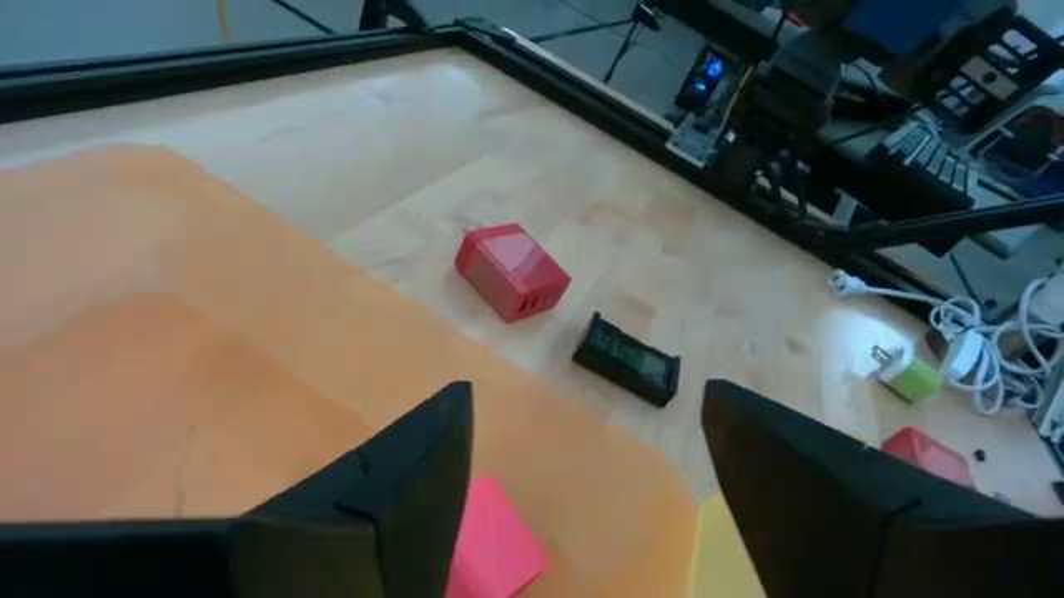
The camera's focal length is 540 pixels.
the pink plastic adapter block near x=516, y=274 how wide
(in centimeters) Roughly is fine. The pink plastic adapter block near x=516, y=274: about 7 cm.
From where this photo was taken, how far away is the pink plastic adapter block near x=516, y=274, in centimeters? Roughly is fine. Roughly 31 cm.
